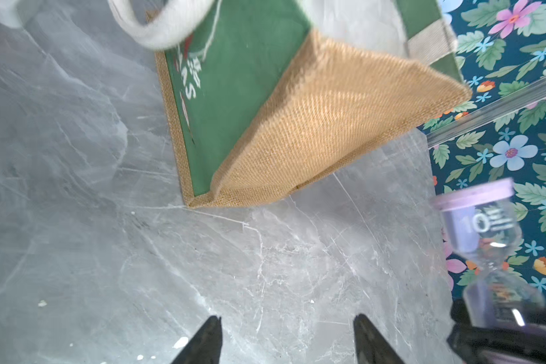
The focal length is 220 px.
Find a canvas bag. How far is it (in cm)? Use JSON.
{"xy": [294, 83], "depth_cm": 10.1}
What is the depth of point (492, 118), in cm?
62.3
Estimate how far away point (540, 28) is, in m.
0.45
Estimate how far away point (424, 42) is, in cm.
20.9
